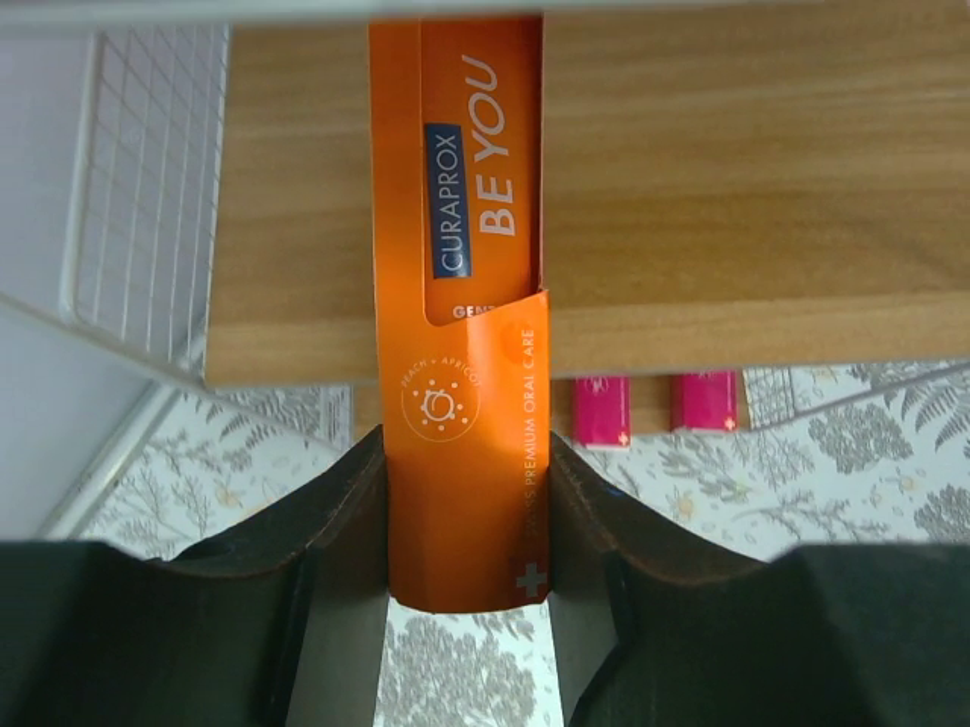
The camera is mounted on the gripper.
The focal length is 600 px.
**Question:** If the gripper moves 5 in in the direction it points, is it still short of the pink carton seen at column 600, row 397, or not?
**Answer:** yes

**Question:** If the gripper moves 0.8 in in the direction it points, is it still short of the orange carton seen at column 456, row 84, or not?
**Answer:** yes

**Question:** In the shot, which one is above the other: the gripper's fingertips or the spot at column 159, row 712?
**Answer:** the gripper's fingertips

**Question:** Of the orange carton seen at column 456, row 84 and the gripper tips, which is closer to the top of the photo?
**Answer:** the orange carton seen at column 456, row 84

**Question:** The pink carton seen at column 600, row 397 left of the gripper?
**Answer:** no

